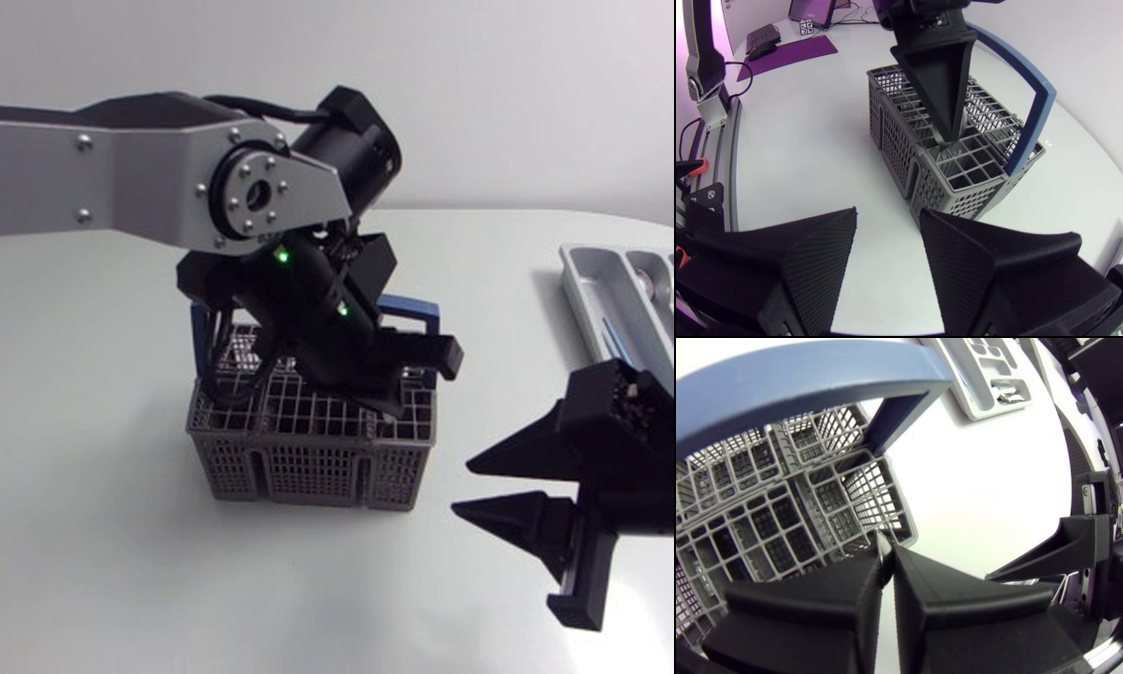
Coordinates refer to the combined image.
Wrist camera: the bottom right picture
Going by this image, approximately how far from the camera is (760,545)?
0.108 meters

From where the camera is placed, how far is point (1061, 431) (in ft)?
1.905

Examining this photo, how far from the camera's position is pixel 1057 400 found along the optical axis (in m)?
0.634

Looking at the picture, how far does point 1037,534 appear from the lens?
422 mm

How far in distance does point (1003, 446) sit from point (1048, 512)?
21.4cm

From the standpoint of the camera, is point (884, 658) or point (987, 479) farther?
point (987, 479)

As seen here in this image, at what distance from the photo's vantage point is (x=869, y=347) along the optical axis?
0.150 feet

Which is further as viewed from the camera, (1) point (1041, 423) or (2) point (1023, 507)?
(1) point (1041, 423)

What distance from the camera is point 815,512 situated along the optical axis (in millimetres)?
128

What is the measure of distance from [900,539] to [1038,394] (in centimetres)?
68.8

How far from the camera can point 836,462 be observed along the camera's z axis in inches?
5.28

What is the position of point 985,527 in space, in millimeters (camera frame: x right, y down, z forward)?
(141, 36, 347)

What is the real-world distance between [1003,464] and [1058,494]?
26.0 centimetres

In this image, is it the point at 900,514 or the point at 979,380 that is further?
the point at 979,380

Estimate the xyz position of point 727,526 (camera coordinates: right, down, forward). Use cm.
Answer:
(-9.7, 1.3, 9.9)

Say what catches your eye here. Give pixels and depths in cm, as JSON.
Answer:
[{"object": "blue handle", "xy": [760, 400], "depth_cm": 3.0}]

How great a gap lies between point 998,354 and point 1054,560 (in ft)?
1.629

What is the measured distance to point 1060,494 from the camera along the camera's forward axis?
502mm
